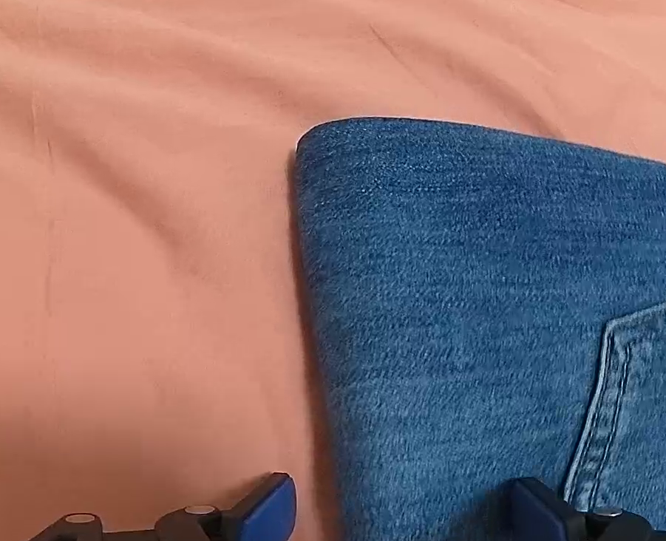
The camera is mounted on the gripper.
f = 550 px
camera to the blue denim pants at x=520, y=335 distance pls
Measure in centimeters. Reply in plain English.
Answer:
The distance from the camera to the blue denim pants at x=520, y=335 is 14.8 cm.
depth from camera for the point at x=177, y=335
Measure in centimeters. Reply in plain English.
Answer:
In camera coordinates, the point at x=177, y=335 has a depth of 15.2 cm.
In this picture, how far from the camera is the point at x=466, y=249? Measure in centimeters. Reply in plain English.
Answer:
From the viewpoint of this photo, the point at x=466, y=249 is 15.8 cm away.
